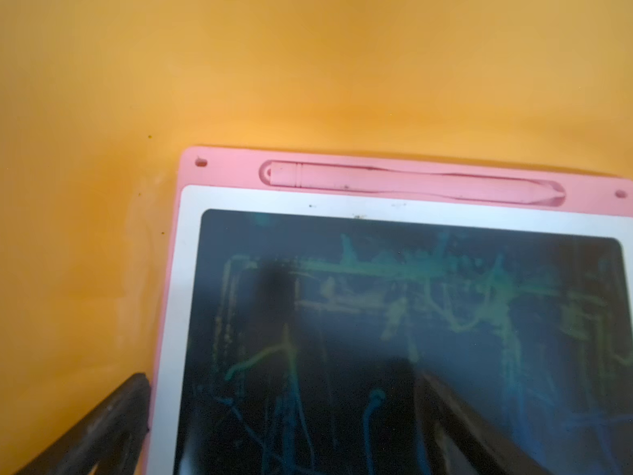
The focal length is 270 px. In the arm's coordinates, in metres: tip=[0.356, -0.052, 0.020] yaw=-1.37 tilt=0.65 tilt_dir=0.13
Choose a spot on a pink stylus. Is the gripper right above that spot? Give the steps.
Pink stylus: pixel (281, 174)
Going straight down, the gripper lands at: (284, 389)
Offset right in the picture ≈ -0.001 m
Offset up in the picture ≈ 0.072 m
Picture right, in the arm's axes = (cos(yaw), sin(yaw)) = (cos(-1.37), sin(-1.37)) = (0.199, -0.980)
Picture up, in the arm's axes = (-sin(yaw), cos(yaw)) = (0.980, 0.199)
Move = offset right * picture right + offset up * picture up = -0.001 * (0.199, -0.980) + 0.072 * (0.980, 0.199) = (0.070, 0.015) m
New position = tip + move = (0.356, -0.052) + (0.070, 0.015) = (0.426, -0.037) m
Length of the move = sqrt(0.070^2 + 0.015^2) = 0.072 m
Lined up (within 0.02 m)? 0.072 >= 0.02, so no
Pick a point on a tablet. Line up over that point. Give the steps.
Tablet: pixel (340, 283)
Going straight down, the gripper lands at: (284, 389)
Offset right in the picture ≈ 0.020 m
Offset up in the picture ≈ 0.034 m
Picture right, in the arm's axes = (cos(yaw), sin(yaw)) = (cos(-1.37), sin(-1.37)) = (0.199, -0.980)
Picture up, in the arm's axes = (-sin(yaw), cos(yaw)) = (0.980, 0.199)
Move = offset right * picture right + offset up * picture up = 0.020 * (0.199, -0.980) + 0.034 * (0.980, 0.199) = (0.037, -0.013) m
New position = tip + move = (0.356, -0.052) + (0.037, -0.013) = (0.393, -0.065) m
Length of the move = sqrt(0.037^2 + (-0.013)^2) = 0.039 m
Lined up to begin with (within 0.02 m)? 0.039 >= 0.02, so no
